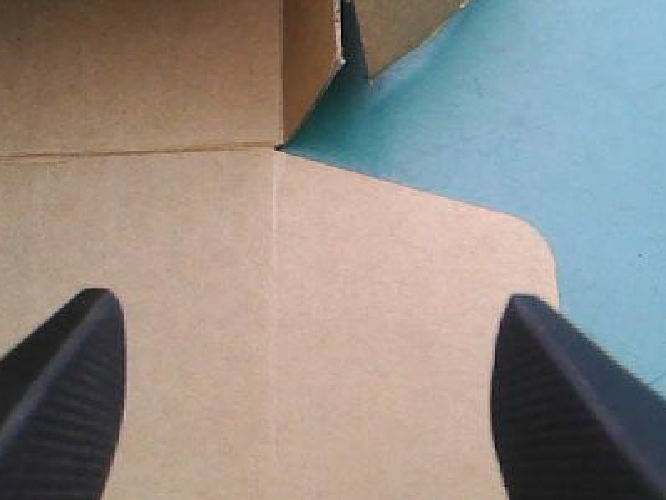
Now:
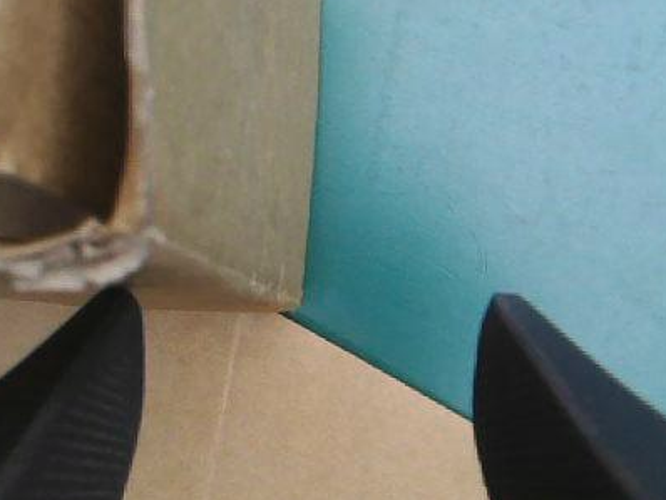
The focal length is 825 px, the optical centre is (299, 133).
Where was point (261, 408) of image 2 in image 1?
[326, 242]
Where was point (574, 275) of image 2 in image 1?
[556, 79]
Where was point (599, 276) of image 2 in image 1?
[576, 75]
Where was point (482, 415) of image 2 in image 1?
on the gripper
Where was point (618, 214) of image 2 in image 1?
[579, 26]
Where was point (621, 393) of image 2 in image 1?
on the gripper
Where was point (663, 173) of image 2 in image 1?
out of view
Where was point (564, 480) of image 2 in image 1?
on the gripper
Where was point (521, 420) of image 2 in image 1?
on the gripper
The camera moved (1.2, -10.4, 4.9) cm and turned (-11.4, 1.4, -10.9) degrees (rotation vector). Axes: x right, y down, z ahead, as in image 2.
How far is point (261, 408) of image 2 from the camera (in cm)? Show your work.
Match in image 1: (326, 242)
Lens distortion: small
Corrected for the turn = (326, 242) rotated by (11.4, -1.4, 10.9) degrees = (300, 79)
Disparity in y = 79 - 408 = -329 px
Pixels from centre = 79 - 133 = -54 px
Depth = (focal length * move down - pixels from centre * move ahead) / disparity = (825 * (-10.4) - (-54) * 4.9) / (-329) = (-8580 - (-264.6)) / (-329) = -8315.4 / (-329) = 25.3 cm
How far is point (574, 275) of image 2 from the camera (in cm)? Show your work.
Match in image 1: (556, 79)
Lens distortion: small
Corrected for the turn = (556, 79) rotated by (11.4, -1.4, 10.9) degrees = (562, -39)
Disparity in y = -39 - 275 = -314 px
Pixels from centre = -39 - 133 = -172 px
Depth = (focal length * move down - pixels from centre * move ahead) / disparity = (825 * (-10.4) - (-172) * 4.9) / (-314) = (-8580 - (-842.8)) / (-314) = -7737.2 / (-314) = 24.6 cm
